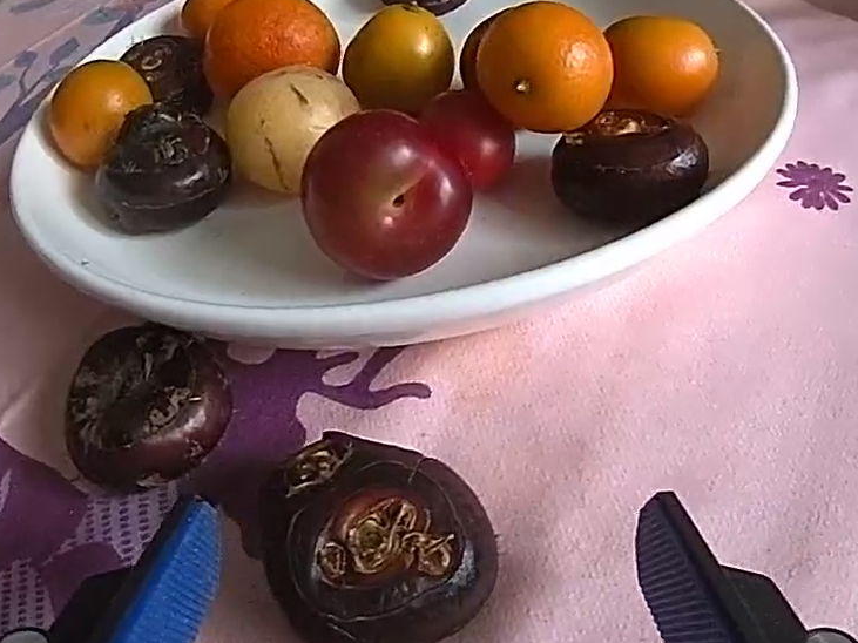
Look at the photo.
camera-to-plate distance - 19.1 cm
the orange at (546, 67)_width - 3.5 cm
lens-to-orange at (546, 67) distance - 16.7 cm
